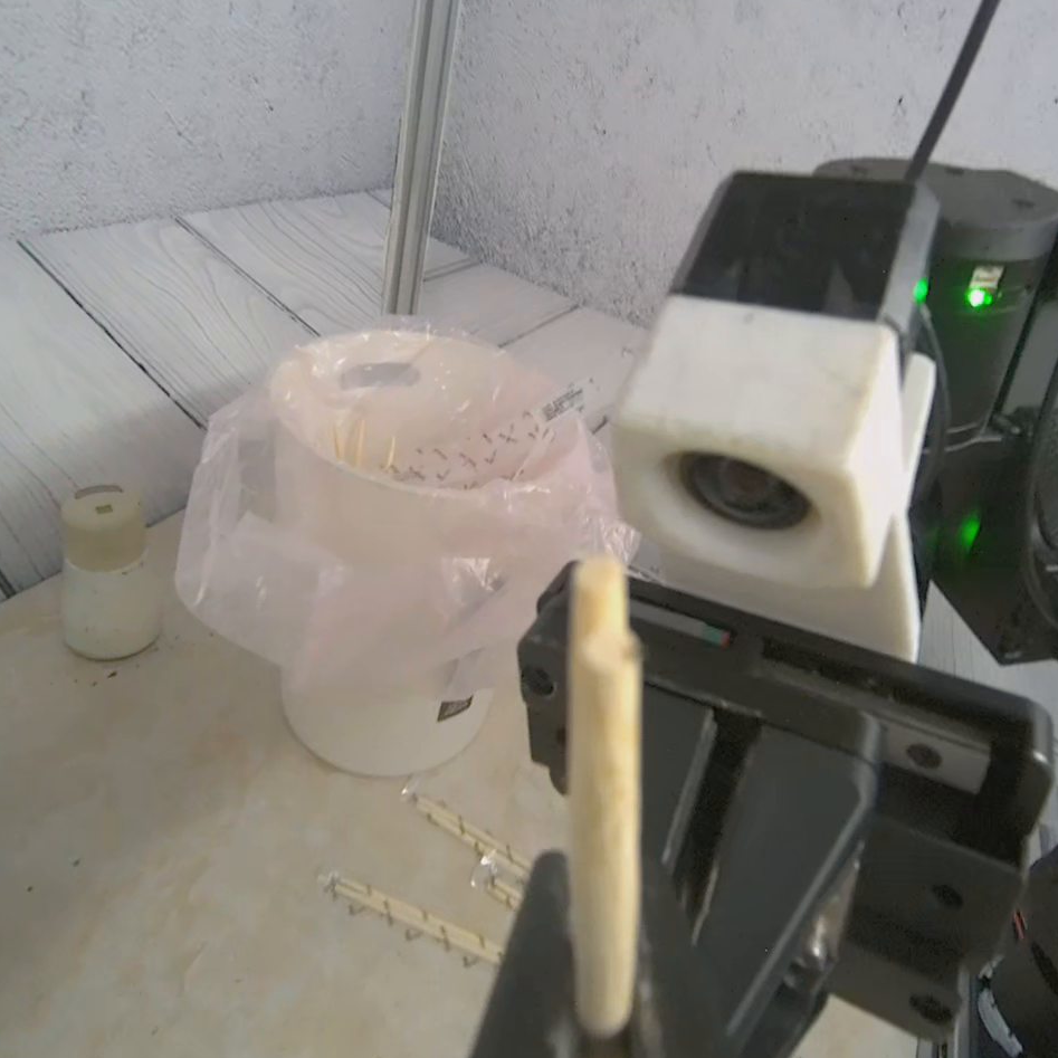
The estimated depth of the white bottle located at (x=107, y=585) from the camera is 511 mm.
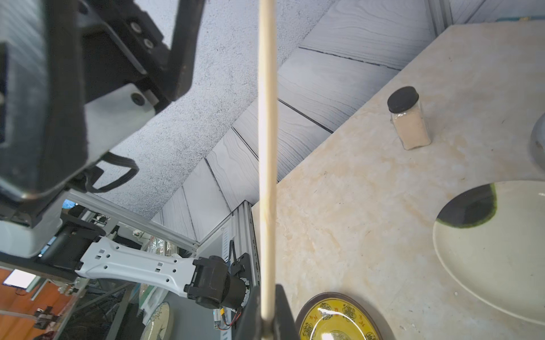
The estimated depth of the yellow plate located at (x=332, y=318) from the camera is 309 mm.
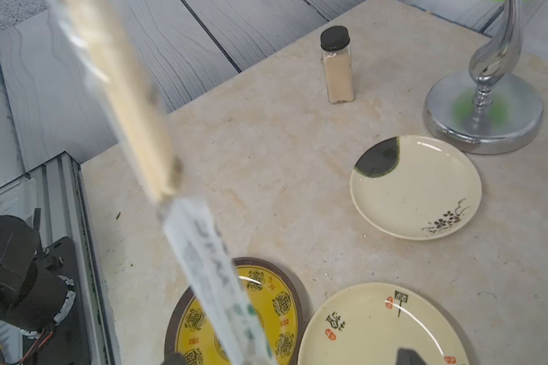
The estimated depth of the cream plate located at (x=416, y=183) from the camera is 426 mm.
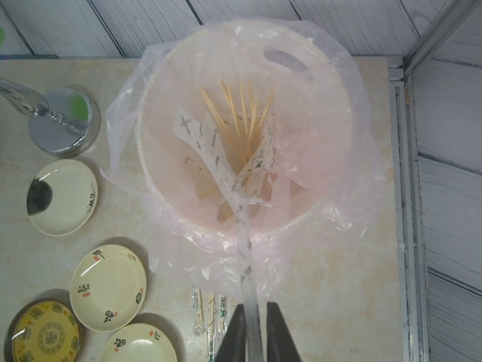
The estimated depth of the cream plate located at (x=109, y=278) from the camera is 410 mm.
